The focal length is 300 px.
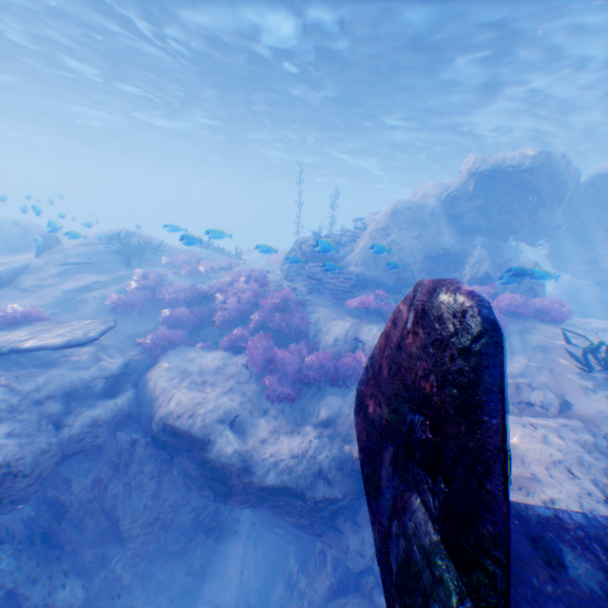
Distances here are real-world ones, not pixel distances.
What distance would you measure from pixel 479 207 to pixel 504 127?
35.8ft

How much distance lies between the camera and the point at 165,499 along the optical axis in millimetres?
8250

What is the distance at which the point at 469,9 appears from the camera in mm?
11234

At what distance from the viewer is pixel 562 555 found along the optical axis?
5.98 ft

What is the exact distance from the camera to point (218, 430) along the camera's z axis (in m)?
6.96

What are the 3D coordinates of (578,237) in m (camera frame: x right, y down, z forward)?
(14.65, -3.53, 16.25)

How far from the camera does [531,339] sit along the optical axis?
8.70m

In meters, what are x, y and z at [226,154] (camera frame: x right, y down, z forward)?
(-9.26, -17.89, 36.34)

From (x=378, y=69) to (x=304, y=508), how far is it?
1923 centimetres

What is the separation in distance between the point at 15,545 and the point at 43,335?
15.8ft

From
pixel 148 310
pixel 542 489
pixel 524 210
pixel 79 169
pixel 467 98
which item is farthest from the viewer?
pixel 79 169

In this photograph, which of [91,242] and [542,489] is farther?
[91,242]

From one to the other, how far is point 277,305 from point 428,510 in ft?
32.1

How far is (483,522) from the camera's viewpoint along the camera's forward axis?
54.4 inches

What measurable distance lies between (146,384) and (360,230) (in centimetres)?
1295

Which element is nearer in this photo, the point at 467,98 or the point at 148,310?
the point at 148,310

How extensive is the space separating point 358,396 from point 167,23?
1874 centimetres

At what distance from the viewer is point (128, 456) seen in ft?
24.8

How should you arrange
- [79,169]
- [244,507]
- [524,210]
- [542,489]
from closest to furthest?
1. [542,489]
2. [244,507]
3. [524,210]
4. [79,169]

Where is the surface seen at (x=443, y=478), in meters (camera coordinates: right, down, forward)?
(0.77, 0.97, 1.69)

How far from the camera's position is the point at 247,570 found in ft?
33.5

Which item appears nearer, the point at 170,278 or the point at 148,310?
the point at 148,310

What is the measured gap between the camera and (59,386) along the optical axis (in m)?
7.37
